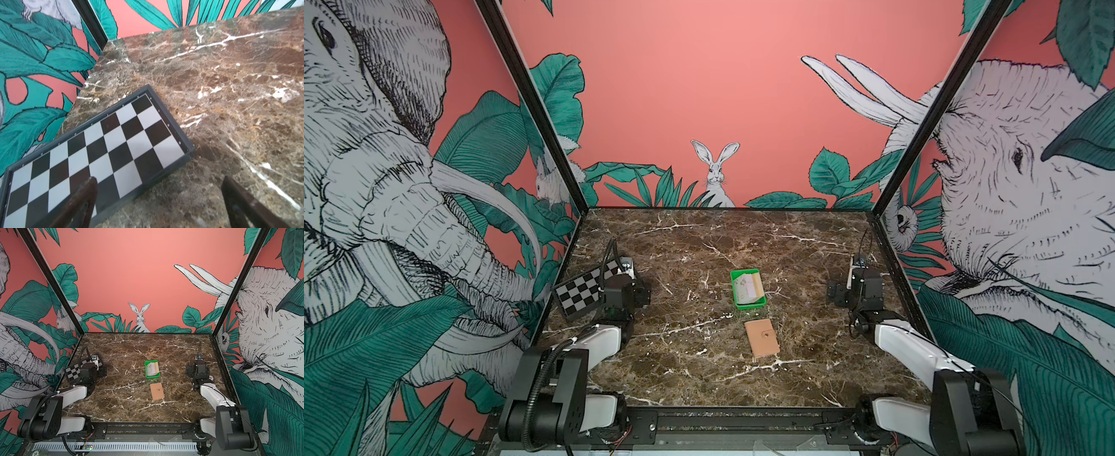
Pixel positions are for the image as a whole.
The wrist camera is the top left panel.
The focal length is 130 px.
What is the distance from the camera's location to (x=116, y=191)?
0.480 feet

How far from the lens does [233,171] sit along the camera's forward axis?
0.155 meters

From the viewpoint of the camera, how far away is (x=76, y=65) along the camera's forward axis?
14.87 inches

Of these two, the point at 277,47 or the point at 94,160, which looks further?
the point at 277,47

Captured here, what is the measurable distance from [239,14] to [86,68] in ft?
1.552

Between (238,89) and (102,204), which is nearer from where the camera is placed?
(102,204)

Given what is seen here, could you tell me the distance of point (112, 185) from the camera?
0.151m

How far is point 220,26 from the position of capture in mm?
310

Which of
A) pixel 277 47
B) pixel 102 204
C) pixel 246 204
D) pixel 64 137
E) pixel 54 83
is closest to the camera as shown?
pixel 246 204

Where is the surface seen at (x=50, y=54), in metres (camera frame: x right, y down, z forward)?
(-0.238, -0.131, 0.309)

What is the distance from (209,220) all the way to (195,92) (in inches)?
6.78

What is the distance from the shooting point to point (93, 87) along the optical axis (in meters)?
0.317

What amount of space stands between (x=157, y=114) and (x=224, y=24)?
1.004ft

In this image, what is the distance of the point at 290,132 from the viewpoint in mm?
158

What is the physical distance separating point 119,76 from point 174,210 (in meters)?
0.272

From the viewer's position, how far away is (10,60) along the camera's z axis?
0.243 meters

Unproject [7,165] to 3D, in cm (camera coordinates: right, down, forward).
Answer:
(-25.5, 8.5, 24.1)

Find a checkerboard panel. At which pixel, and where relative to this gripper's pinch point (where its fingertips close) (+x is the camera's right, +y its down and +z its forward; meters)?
(97, 150), offset (-0.077, -0.002, 0.084)
